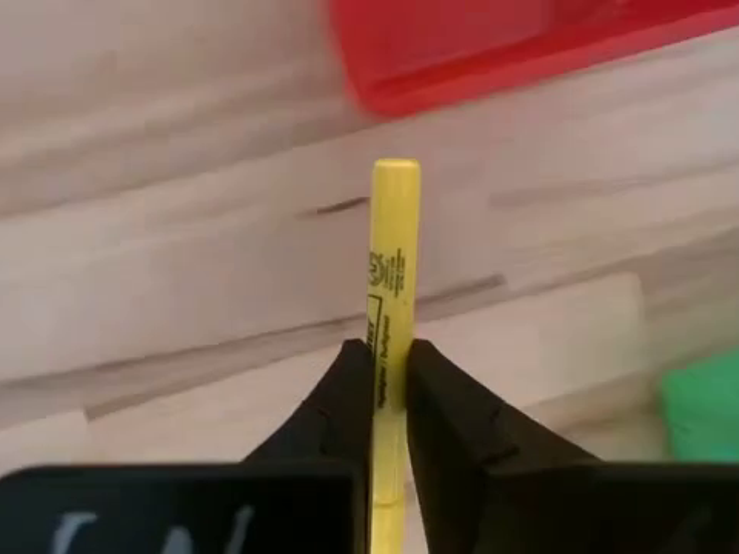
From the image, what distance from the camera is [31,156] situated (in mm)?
150

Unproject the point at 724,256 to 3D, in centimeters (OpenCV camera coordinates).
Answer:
(13.7, -0.8, 19.8)

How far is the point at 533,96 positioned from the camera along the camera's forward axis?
174mm

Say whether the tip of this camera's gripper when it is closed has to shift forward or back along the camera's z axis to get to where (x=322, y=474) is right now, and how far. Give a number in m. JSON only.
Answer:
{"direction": "back", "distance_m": 0.075}

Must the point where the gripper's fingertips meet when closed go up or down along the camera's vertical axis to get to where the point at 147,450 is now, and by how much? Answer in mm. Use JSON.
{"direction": "down", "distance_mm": 42}

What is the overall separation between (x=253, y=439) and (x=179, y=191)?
0.09 meters

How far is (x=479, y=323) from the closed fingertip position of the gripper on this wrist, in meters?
0.09

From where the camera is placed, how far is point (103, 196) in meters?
0.16

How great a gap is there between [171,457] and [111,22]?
146 mm

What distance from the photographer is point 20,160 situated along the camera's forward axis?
0.491ft

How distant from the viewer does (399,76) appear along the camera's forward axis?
0.16m

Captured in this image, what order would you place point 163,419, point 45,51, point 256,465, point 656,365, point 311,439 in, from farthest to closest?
1. point 656,365
2. point 163,419
3. point 45,51
4. point 311,439
5. point 256,465

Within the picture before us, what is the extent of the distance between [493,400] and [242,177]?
0.12 metres

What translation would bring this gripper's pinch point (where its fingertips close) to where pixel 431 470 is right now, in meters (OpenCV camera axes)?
(0.005, 0.011, -0.030)

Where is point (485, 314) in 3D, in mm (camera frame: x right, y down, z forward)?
(43, 14, 186)

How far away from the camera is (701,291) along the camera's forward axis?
7.86 inches

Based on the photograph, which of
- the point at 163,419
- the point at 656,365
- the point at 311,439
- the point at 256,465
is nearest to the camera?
the point at 256,465

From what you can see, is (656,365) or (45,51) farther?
(656,365)

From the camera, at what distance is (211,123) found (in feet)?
0.52

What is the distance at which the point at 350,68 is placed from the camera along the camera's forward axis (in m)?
0.16

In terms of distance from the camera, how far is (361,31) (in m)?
0.16

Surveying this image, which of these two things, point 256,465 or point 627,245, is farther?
point 627,245

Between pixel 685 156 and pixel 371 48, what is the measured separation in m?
0.12

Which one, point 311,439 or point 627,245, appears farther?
point 627,245

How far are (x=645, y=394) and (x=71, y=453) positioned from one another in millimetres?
220

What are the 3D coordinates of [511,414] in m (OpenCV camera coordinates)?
(0.020, 0.020, 0.073)

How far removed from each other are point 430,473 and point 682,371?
167 mm
